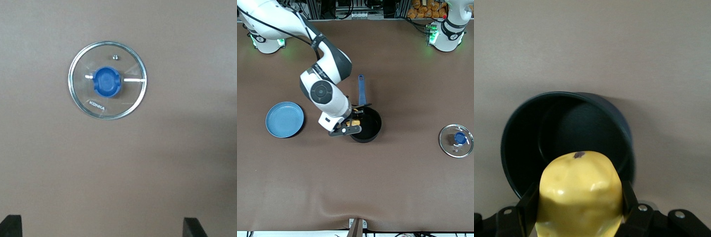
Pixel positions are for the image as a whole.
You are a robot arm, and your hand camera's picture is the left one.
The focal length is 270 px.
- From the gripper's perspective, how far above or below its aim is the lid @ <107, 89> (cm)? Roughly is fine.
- 11 centimetres up
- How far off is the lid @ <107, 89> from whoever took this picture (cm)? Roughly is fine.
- 56 centimetres
